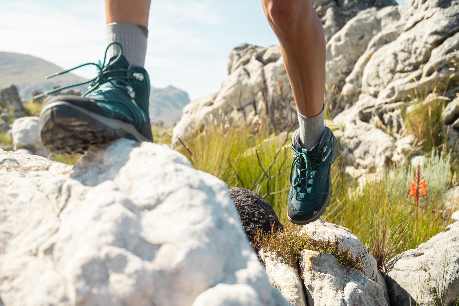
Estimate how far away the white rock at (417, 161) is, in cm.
379.9
